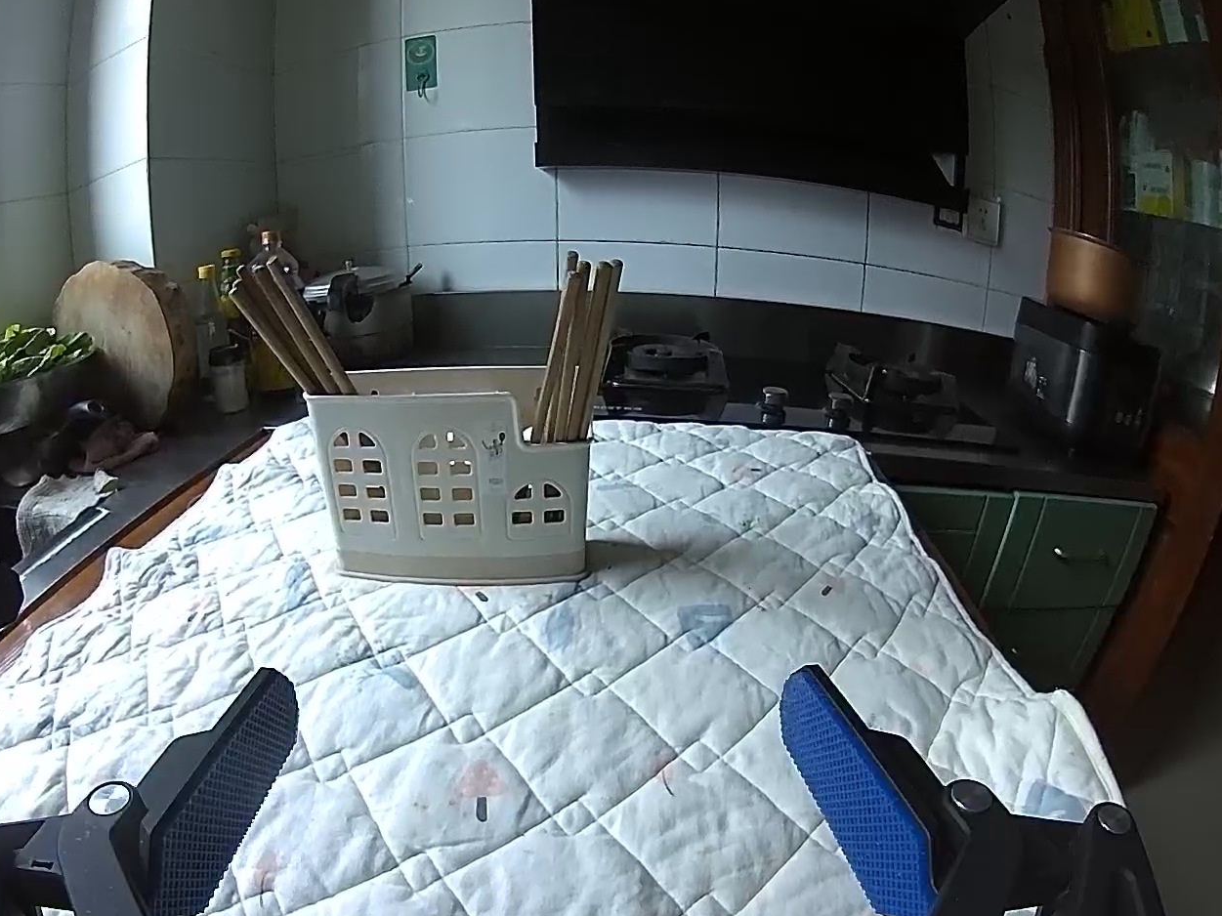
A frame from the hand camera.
**Question:** How far is the cream plastic utensil holder at pixel [436, 489] to the pot at pixel [359, 305] (centimetres)? Answer in JSON.
**Answer:** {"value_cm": 72.5}

**Question:** How wide is the cream plastic utensil holder at pixel [436, 489] from the gripper's point of view (centimetres)? Answer in JSON.
**Answer:** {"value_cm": 18.2}

